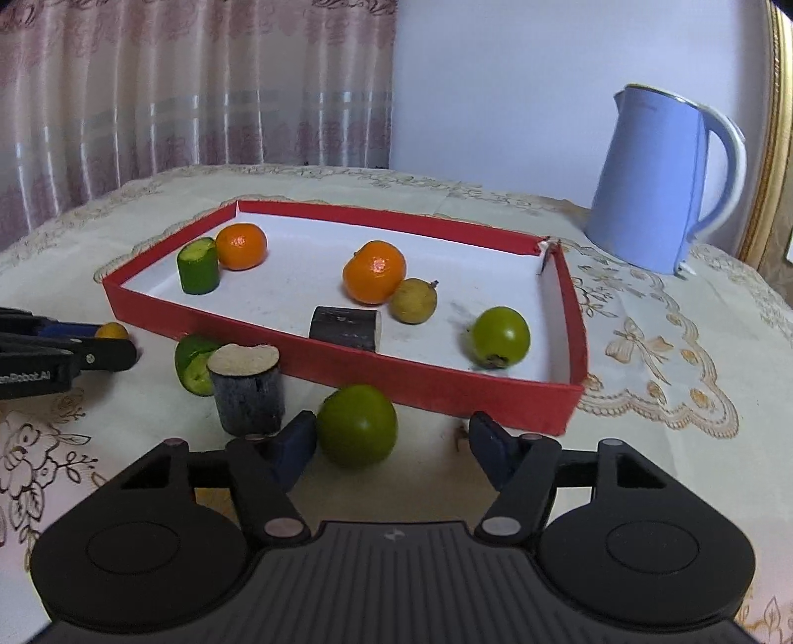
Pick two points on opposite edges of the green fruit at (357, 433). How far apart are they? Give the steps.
Real size ≈ 3.5 cm
Edge pixels: (355, 385), (359, 467)
Apparent size = √((359 − 355)² + (467 − 385)²) = 82 px
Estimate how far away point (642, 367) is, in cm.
21.8
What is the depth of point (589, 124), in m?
0.83
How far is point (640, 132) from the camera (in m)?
0.32
